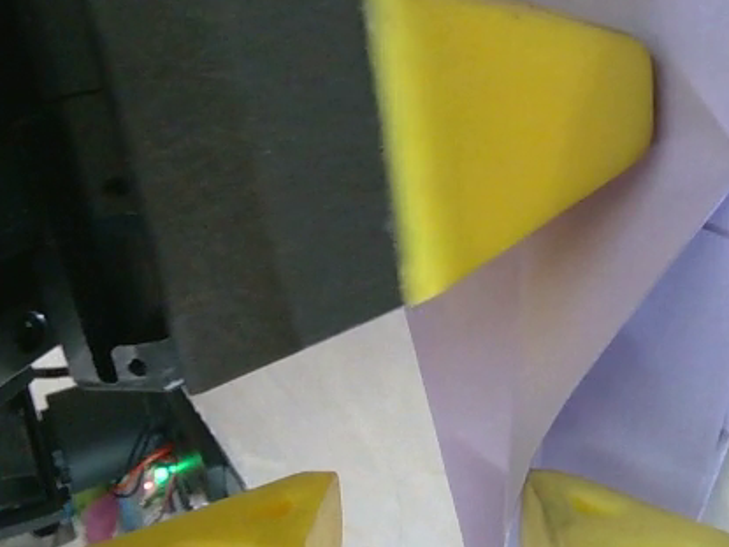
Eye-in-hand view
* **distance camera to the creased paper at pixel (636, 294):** 9.9 cm
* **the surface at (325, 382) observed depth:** 21.5 cm
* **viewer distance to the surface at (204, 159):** 7.5 cm
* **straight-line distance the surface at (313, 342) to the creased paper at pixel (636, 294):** 4.9 cm
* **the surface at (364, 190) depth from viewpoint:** 7.3 cm
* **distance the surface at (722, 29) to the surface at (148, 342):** 8.5 cm
